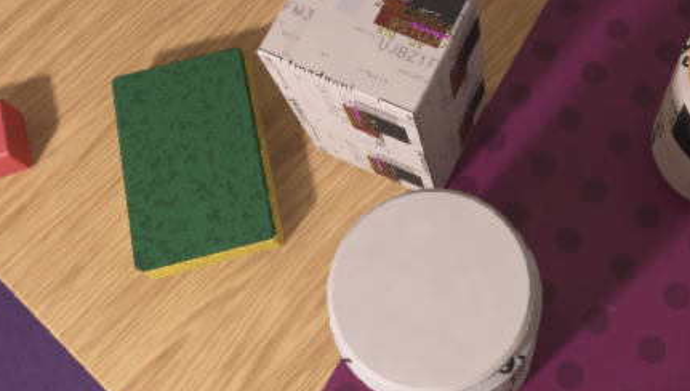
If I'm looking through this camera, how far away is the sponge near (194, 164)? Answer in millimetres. Somewhere near 481 mm.
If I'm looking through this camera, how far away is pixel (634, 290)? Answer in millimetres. Somewhere near 442 mm.
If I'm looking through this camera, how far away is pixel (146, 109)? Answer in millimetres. Somewhere near 496 mm.
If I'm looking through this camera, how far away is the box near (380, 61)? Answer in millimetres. Somewhere near 368 mm.
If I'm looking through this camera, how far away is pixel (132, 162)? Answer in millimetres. Somewhere near 488 mm.
